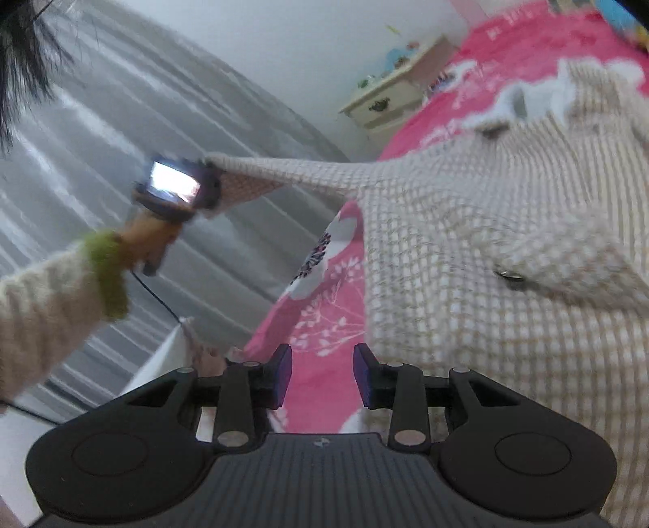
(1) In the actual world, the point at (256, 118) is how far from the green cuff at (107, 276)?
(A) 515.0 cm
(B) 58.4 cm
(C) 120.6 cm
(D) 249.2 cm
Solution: (C) 120.6 cm
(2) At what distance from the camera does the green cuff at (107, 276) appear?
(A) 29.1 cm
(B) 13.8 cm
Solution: (A) 29.1 cm
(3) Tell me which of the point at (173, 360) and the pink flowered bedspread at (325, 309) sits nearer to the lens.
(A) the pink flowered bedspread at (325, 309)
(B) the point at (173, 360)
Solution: (B) the point at (173, 360)
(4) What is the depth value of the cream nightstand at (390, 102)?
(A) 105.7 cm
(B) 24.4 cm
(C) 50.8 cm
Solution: (A) 105.7 cm
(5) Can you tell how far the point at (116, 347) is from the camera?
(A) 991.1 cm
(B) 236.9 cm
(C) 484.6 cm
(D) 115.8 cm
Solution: (D) 115.8 cm
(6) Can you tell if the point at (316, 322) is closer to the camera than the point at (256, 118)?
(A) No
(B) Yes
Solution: (B) Yes
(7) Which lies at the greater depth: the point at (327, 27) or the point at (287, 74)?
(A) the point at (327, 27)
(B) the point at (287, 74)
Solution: (B) the point at (287, 74)
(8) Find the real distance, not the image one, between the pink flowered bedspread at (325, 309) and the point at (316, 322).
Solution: 2.4 cm
